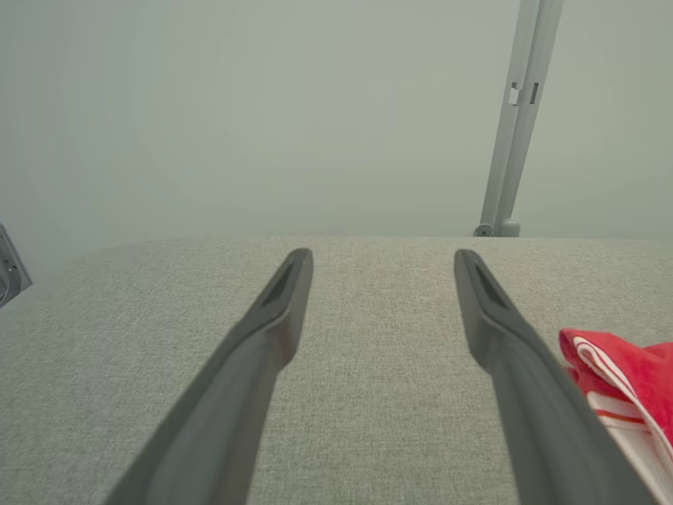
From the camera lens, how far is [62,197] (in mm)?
716

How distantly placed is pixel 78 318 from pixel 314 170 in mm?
440

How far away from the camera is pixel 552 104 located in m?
0.575

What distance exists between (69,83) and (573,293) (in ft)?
2.562

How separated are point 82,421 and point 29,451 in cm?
2.7

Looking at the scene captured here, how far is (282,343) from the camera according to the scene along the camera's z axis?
8.3cm

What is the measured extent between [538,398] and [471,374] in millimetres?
173

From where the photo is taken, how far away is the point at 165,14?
0.545 metres

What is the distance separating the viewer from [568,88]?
0.559 metres

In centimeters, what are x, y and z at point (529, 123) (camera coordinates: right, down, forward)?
(34.2, -22.9, 59.3)

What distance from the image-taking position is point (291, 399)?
216 millimetres

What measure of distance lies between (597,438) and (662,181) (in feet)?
2.754

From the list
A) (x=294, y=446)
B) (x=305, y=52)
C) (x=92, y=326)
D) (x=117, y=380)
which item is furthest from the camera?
(x=305, y=52)

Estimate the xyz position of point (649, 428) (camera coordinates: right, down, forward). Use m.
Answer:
(0.150, 0.085, 0.155)

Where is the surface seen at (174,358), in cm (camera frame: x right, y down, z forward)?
(-10.8, 7.1, 25.1)

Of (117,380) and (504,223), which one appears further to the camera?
(504,223)

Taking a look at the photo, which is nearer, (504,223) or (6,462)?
(6,462)

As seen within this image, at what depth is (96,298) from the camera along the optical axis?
323 mm

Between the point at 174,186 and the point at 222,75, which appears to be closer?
the point at 222,75

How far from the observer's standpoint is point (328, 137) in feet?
2.042

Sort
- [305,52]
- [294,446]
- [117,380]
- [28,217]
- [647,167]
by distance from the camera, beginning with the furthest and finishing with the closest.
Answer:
1. [28,217]
2. [647,167]
3. [305,52]
4. [117,380]
5. [294,446]

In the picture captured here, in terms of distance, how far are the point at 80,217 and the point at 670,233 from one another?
3.967 ft

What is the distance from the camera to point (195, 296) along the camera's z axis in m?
0.308
